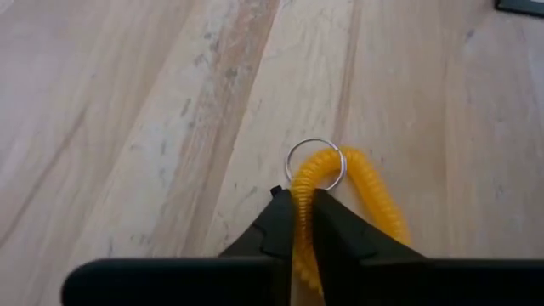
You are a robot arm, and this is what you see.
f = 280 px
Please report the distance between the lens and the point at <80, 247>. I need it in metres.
0.078 metres.
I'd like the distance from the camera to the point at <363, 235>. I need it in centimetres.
6.8 centimetres.
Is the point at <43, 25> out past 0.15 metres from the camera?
No.
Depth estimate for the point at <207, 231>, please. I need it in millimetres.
81 millimetres.
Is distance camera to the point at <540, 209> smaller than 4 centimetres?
No.
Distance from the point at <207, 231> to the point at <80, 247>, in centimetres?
3.6 centimetres.
